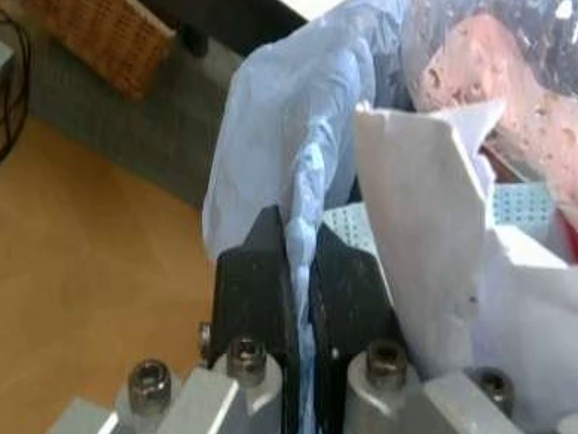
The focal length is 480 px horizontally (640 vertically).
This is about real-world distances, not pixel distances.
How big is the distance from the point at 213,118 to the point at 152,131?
0.181 meters

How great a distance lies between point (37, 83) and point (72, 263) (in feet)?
1.033

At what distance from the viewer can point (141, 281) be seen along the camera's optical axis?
0.998 meters

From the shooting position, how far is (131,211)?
1.063m

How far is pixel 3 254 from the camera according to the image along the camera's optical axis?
2.824 ft

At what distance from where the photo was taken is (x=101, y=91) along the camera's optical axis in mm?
1026

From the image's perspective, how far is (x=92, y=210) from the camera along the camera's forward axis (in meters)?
1.009

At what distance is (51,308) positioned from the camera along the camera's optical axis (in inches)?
34.13

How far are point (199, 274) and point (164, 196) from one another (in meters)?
0.172

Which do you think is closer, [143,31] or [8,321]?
[8,321]

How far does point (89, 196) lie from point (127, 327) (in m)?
0.245

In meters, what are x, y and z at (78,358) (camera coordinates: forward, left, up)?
(0.852, 0.390, -0.196)

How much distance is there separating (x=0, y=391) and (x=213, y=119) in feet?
2.167

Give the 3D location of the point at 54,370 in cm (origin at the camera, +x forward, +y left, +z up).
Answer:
(81.9, 42.0, -20.6)

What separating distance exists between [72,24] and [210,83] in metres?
0.376

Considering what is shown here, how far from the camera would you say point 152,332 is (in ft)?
3.143

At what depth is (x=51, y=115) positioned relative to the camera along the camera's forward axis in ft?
3.389

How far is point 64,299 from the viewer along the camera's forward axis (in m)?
0.888

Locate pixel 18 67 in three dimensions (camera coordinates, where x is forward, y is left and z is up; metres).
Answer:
(1.052, 0.618, 0.257)
